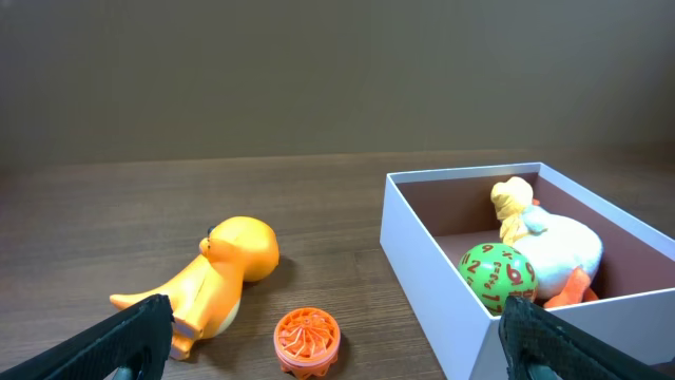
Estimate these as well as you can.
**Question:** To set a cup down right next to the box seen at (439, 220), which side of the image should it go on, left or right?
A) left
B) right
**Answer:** B)

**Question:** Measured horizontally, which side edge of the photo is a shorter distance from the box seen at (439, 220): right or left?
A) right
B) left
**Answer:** A)

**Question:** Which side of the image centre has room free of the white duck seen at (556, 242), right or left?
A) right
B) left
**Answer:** B)

